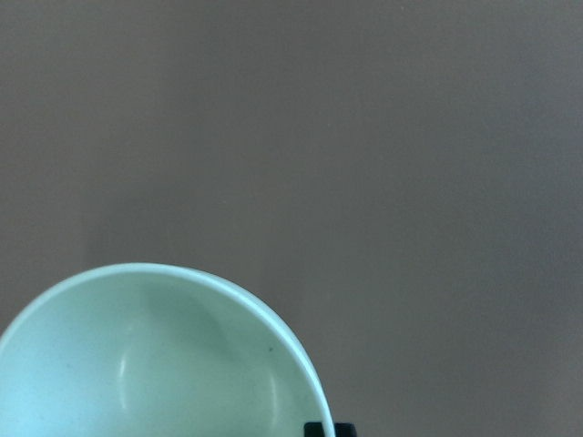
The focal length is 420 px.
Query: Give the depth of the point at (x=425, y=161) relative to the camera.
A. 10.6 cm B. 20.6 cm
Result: B.
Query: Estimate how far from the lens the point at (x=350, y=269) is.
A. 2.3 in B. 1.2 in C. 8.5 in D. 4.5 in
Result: C.
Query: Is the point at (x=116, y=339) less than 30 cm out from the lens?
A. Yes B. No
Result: A.
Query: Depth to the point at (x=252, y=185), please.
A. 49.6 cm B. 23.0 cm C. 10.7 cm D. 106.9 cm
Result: B.
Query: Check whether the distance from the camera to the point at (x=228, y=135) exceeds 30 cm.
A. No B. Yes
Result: A.
